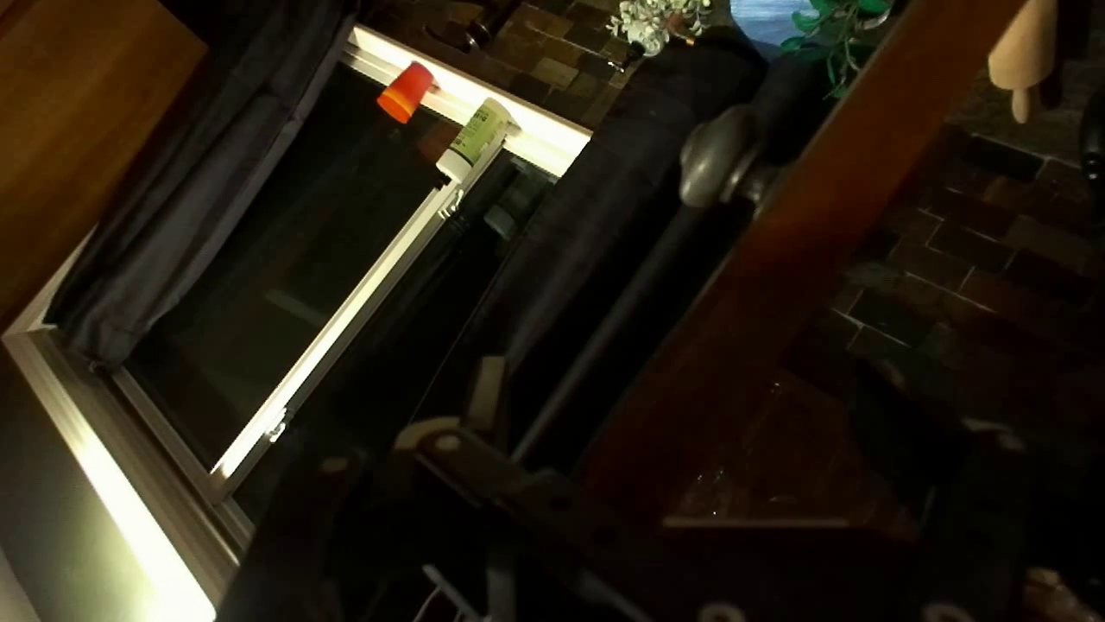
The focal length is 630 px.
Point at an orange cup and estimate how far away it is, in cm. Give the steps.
Position in the image: (400, 98)
Edges: (388, 114), (427, 70)
Size in pixels = sqrt((427 - 388)^2 + (114 - 70)^2) = 59 px
Actual size ≈ 13.1 cm
Distance from the camera = focal length * actual size / size in pixels = 630 * 13.1 / 59 = 139.9 cm
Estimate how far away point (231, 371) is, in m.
1.443
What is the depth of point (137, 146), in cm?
163.0
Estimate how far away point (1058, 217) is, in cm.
86.0
